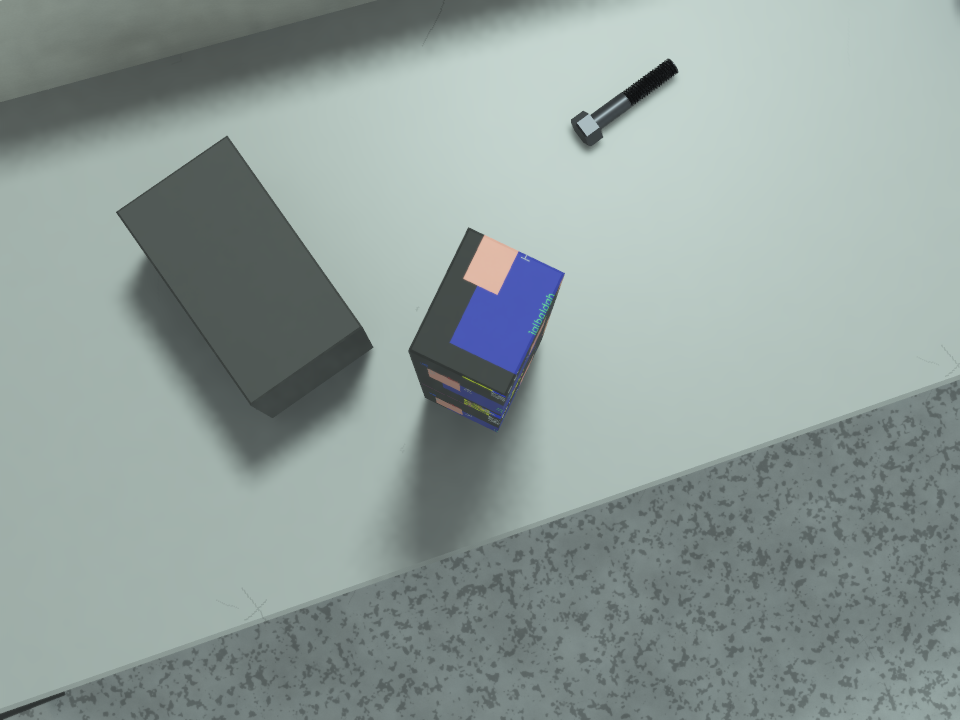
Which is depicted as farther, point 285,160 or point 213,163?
point 285,160

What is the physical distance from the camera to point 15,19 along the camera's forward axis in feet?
2.236

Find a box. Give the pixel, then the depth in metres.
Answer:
(245, 279), 0.692 metres

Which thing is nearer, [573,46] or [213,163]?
[213,163]

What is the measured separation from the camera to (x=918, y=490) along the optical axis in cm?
163.0

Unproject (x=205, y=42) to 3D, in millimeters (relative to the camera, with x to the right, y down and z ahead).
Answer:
(-117, -135, 773)

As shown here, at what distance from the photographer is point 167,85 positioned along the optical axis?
777mm

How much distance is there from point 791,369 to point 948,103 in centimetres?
13.4

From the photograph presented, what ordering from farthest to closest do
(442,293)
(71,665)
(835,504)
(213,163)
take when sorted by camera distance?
1. (835,504)
2. (71,665)
3. (213,163)
4. (442,293)

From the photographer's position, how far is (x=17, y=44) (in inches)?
27.95

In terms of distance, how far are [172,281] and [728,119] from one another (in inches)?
9.85

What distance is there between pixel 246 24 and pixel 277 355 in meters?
0.160

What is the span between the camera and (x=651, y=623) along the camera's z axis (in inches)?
63.68

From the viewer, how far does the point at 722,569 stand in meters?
1.622

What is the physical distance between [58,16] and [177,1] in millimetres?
48

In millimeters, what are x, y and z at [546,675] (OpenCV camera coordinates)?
(59, 281, 1613)

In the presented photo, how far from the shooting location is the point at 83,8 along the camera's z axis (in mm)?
690

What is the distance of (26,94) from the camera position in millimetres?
776
